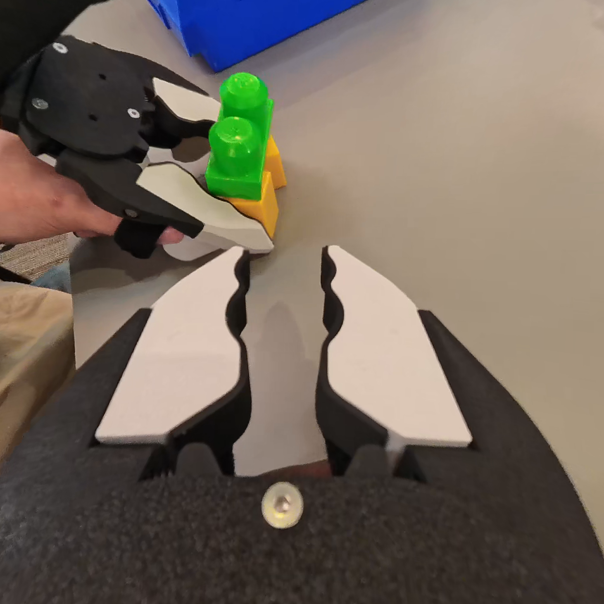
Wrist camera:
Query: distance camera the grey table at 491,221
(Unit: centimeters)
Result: 22.2 centimeters
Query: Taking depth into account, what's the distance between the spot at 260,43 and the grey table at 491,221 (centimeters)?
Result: 27.5 centimeters
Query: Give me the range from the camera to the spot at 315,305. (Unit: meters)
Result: 0.215 meters
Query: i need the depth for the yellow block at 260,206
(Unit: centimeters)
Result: 19.8 centimeters
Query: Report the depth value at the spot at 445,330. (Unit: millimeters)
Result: 89 millimeters
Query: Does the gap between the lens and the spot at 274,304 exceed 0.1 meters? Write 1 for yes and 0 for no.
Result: 1
